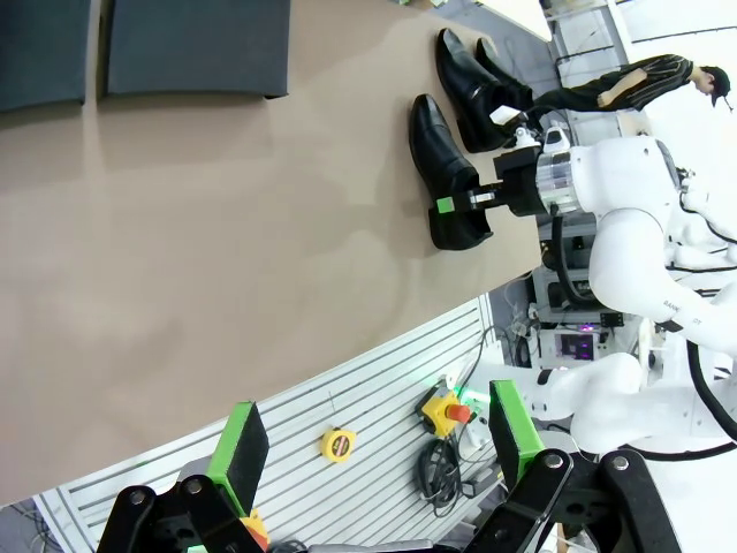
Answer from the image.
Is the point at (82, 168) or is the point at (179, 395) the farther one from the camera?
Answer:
the point at (179, 395)
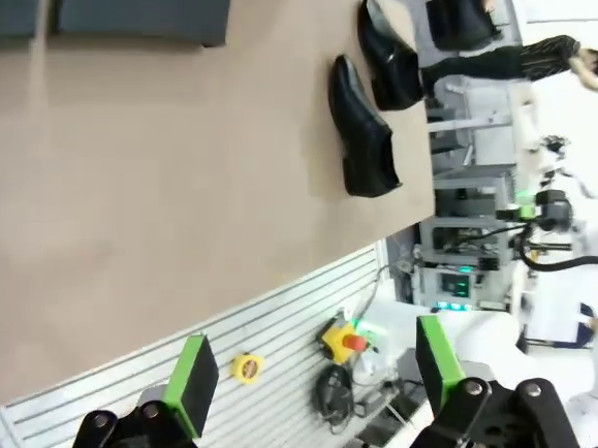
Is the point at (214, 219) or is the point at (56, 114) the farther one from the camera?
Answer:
the point at (214, 219)
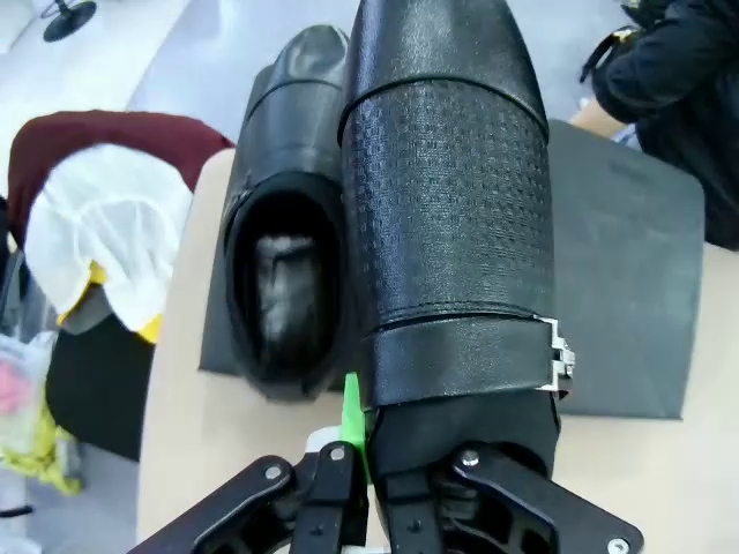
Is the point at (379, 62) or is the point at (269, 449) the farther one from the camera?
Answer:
the point at (269, 449)
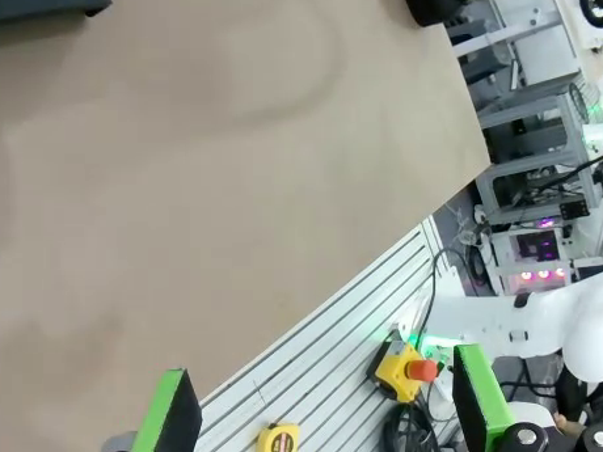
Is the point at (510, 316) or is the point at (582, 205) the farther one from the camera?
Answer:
the point at (582, 205)
